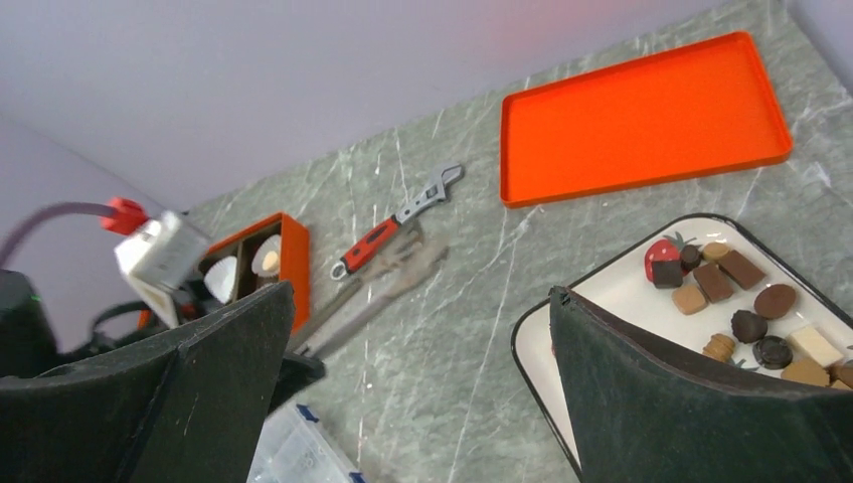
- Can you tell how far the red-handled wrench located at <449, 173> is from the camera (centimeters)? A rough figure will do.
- 66 centimeters.
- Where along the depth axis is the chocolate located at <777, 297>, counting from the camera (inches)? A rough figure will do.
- 15 inches.
